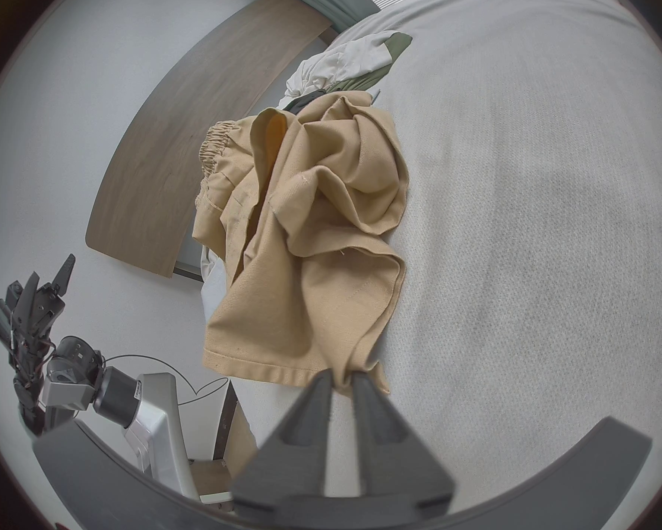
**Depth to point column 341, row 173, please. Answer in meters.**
0.106

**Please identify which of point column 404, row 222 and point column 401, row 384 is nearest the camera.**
point column 401, row 384

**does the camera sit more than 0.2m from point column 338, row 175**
No

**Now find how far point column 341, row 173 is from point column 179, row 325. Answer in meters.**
0.989

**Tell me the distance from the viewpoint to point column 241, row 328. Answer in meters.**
0.099

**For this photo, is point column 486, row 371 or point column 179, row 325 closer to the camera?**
point column 486, row 371

